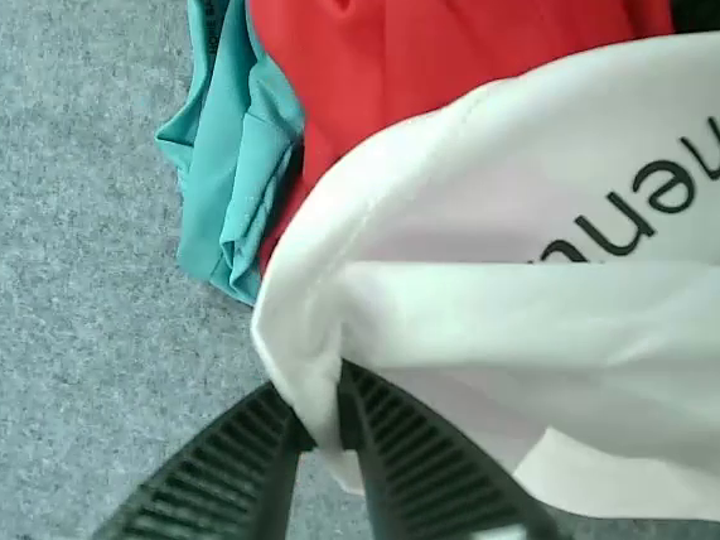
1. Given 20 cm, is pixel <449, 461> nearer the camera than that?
Yep
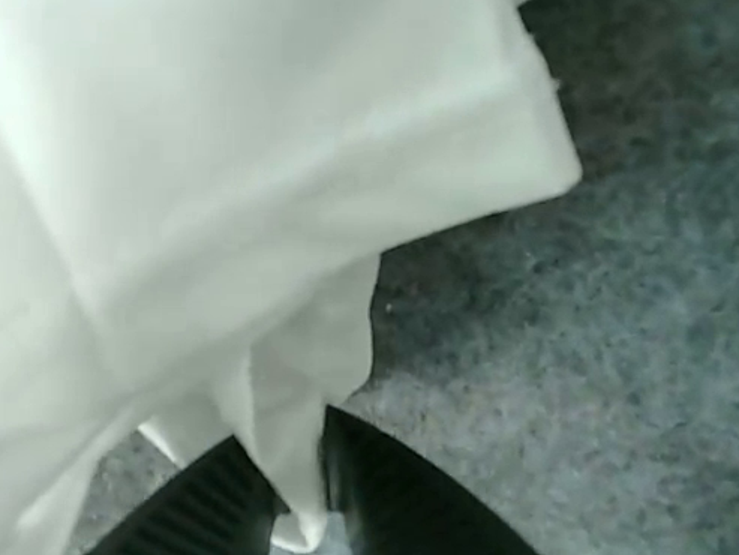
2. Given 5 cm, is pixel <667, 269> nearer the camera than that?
Nope
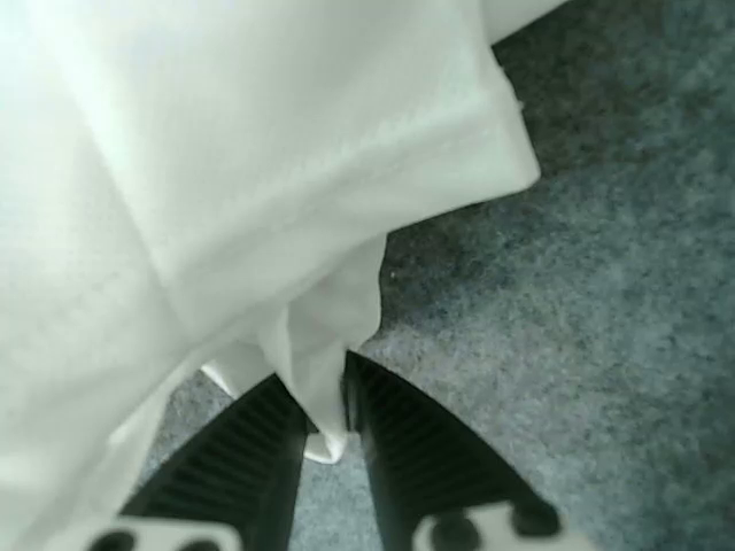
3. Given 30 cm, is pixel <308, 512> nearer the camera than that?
Yep
